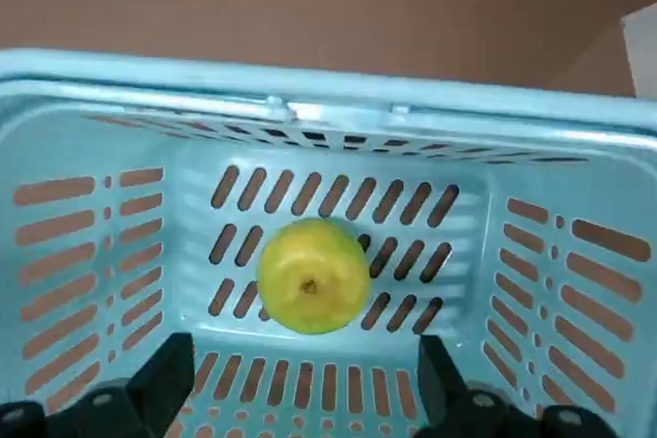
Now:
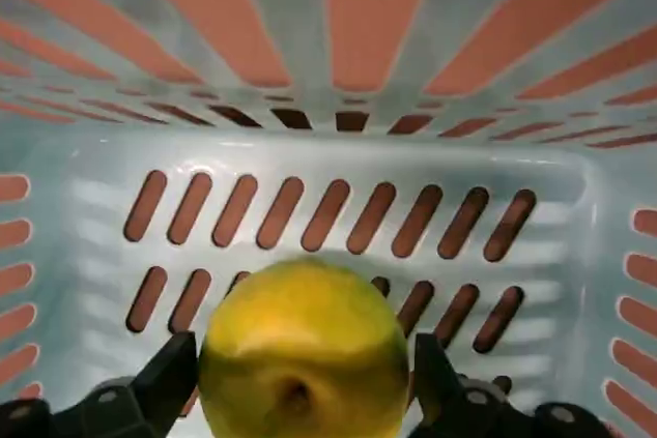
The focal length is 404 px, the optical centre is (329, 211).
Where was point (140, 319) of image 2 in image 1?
[218, 256]
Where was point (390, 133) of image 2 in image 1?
[374, 151]
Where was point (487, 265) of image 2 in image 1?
[429, 229]
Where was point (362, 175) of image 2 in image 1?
[356, 173]
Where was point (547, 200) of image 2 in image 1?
[465, 192]
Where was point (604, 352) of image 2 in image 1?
[492, 280]
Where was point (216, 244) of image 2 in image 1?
[266, 211]
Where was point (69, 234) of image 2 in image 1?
[179, 202]
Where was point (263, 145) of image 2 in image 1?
[298, 154]
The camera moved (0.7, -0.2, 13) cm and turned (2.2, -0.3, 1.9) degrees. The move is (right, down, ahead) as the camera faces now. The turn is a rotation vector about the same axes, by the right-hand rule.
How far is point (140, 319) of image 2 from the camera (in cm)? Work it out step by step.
Match in image 1: (218, 256)
Lens distortion: small
Without the rotation = (218, 256) rotated by (-2.2, 0.3, -1.9) degrees = (222, 275)
Disparity in x = 222 - 140 = 82 px
Pixels from centre = 222 - 329 = -107 px
Depth = (focal length · move right - pixels from centre · move ahead) / disparity = (404 · 0.7 - (-107) · 13) / 82 = (282.8 - (-1391)) / 82 = 1673.8 / 82 = 20.4 cm
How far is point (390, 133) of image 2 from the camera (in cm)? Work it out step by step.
Match in image 1: (374, 151)
Lens distortion: small
Without the rotation = (374, 151) rotated by (-2.2, 0.3, -1.9) degrees = (374, 165)
Disparity in y = 165 - 133 = 32 px
Pixels from centre = 165 - 211 = -46 px
Depth = (focal length · move down - pixels from centre · move ahead) / disparity = (404 · (-0.2) - (-46) · 13) / 32 = (-80.8 - (-598)) / 32 = 517.2 / 32 = 16.2 cm
